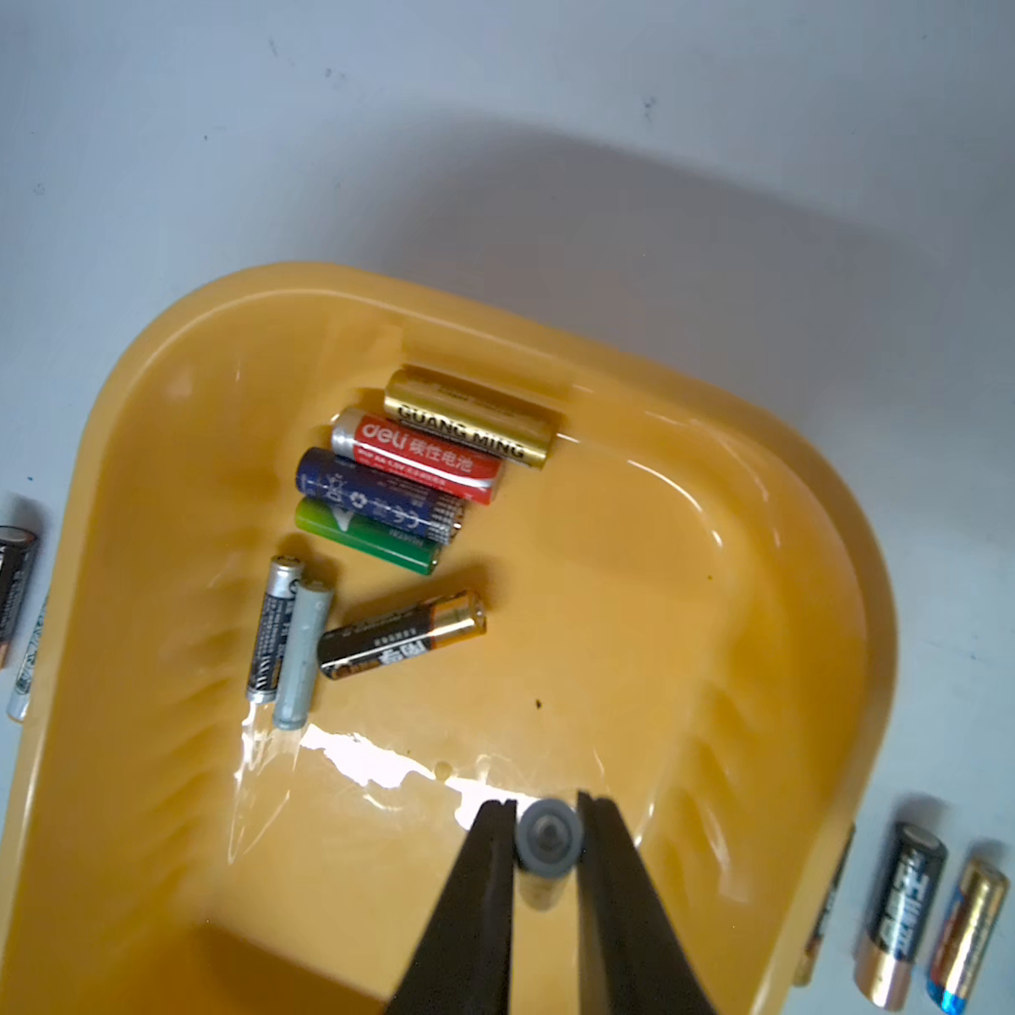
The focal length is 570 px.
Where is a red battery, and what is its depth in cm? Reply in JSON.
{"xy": [371, 438], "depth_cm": 15.4}
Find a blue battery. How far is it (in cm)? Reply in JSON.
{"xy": [377, 495], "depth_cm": 15.7}
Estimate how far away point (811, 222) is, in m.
0.16
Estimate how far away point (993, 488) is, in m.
0.16
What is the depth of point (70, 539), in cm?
11.4
